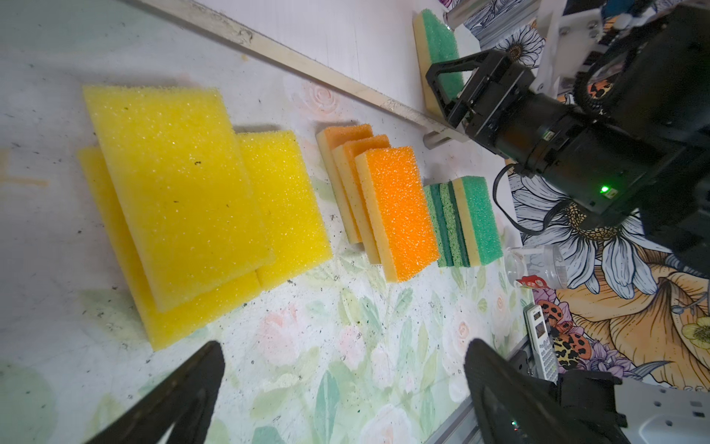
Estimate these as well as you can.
1. Dragging both straight at the camera, does the orange sponges at (396, 207) reach it after the yellow sponges at (173, 192)?
yes
2. If a person looks straight into the lens, is the yellow sponges at (173, 192) on their right side relative to the orange sponges at (396, 207)?
yes
3. A mislabeled point sits on the orange sponges at (396, 207) although it was supposed to mark the yellow sponges at (173, 192). Is the mistake an offset to the right or left?
right
4. Towing the orange sponges at (396, 207) and the yellow sponges at (173, 192) away from the lens together, is the orange sponges at (396, 207) the trailing one?
no
